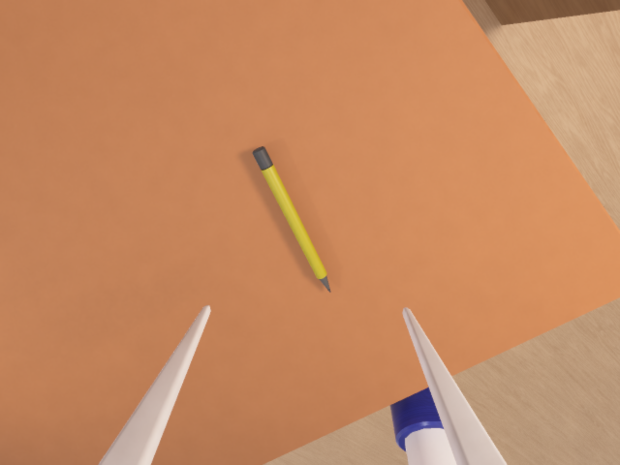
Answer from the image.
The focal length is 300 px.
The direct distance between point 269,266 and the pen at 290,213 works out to seven centimetres.
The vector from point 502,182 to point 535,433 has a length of two hundred seventy-eight centimetres.
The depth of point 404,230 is twenty-six centimetres.
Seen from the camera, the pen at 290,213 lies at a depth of twenty-four centimetres.
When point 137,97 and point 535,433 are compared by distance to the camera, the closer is point 137,97.
